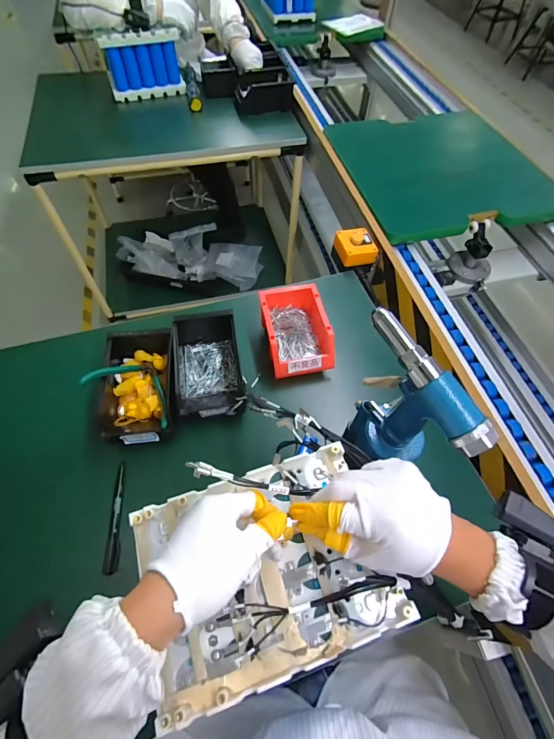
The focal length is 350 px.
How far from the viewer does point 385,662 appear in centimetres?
43.3

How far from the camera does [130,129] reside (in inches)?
46.29

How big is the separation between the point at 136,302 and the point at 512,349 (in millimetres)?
1558

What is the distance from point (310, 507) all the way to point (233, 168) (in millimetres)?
2621

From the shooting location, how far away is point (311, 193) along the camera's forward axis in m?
1.597

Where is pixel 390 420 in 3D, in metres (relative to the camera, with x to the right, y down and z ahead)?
(0.140, 0.063, 0.437)

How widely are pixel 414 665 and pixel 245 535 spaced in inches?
14.40

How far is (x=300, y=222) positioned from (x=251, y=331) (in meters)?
0.903

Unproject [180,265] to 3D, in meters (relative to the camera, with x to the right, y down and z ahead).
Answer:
(-0.469, -0.501, 1.704)

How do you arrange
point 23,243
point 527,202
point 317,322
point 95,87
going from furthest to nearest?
point 23,243, point 95,87, point 527,202, point 317,322

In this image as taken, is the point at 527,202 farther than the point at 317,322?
Yes

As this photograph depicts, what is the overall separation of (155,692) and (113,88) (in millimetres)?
1605

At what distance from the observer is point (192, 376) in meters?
0.623

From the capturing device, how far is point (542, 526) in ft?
1.029

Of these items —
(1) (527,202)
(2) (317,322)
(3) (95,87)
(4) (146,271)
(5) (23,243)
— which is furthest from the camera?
(5) (23,243)

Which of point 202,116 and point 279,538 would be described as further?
point 202,116

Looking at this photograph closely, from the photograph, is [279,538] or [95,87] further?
[95,87]

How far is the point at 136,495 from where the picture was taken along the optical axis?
1.712ft

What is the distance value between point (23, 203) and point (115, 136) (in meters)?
1.069

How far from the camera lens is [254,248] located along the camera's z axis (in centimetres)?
170.0

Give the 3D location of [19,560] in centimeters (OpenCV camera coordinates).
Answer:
(-42.4, 31.5, 58.1)

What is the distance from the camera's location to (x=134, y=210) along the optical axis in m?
2.300

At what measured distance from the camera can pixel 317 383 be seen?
0.643 m
